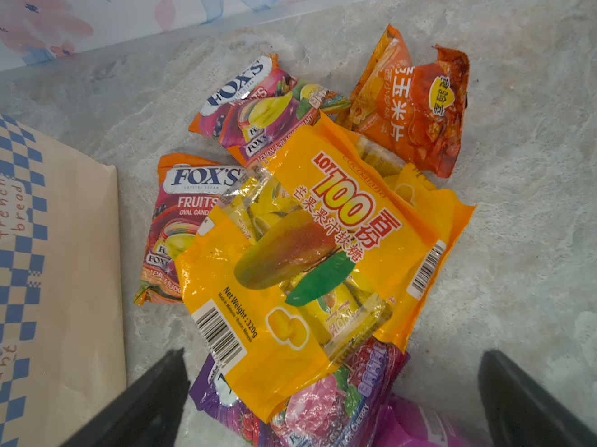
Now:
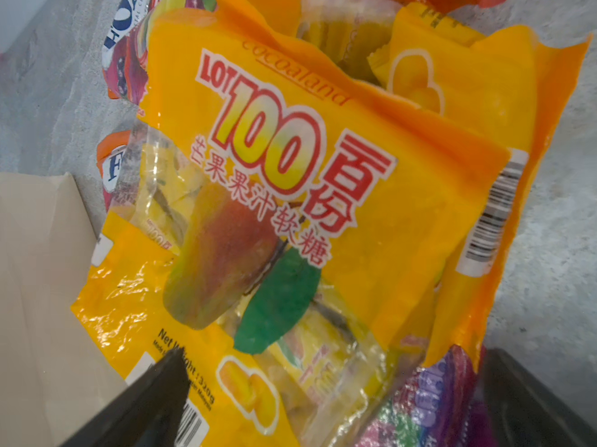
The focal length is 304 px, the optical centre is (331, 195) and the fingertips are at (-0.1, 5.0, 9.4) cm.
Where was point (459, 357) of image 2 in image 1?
[394, 349]
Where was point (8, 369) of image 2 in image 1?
[55, 298]
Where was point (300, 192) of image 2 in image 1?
[355, 227]
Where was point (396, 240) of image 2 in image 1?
[395, 255]
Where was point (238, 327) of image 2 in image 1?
[291, 289]
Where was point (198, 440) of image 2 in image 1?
[237, 360]
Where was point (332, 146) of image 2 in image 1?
[377, 212]
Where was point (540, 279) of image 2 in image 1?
[440, 322]
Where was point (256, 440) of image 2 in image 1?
[289, 354]
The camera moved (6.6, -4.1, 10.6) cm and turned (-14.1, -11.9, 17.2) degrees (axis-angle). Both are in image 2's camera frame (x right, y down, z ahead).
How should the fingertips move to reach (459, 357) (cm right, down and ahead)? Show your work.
Same point in image 1: (394, 349)
Lens distortion: small
Without the rotation = (394, 349) rotated by (14.1, 11.9, -17.2) degrees = (488, 239)
Parallax in y = 239 - 357 = -118 px
Pixels from centre = 239 - 195 = 44 px
Depth = (focal length * move down - pixels from centre * move ahead) / parallax = (304 * (-4.1) - 44 * 10.6) / (-118) = (-1246.4 - 466.4) / (-118) = -1712.8 / (-118) = 14.5 cm
Right of the camera ~ 6.2 cm
Down from the camera ~ 7.2 cm
From the fingertips = (right, down, depth) - fingertips = (6.2, 7.2, 14.5) - (-0.1, 5.0, 9.4) = (6.3, 2.2, 5.1) cm
Between the fingers? no
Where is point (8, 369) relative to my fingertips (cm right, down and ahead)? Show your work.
Same point in image 1: (55, 298)
Lens distortion: small
Without the rotation = (55, 298) rotated by (14.1, 11.9, -17.2) degrees = (189, 265)
Parallax in x = 189 - 8 = 181 px
Pixels from centre = 189 - 331 = -142 px
Depth = (focal length * move right - pixels from centre * move ahead) / parallax = (304 * 6.6 - (-142) * 10.6) / 181 = (2006.4 - (-1505.2)) / 181 = 3511.6 / 181 = 19.4 cm
Right of the camera ~ -20.6 cm
Down from the camera ~ 10.5 cm
From the fingertips = (right, down, depth) - fingertips = (-20.6, 10.5, 19.4) - (-0.1, 5.0, 9.4) = (-20.5, 5.5, 10.0) cm
Between the fingers? no
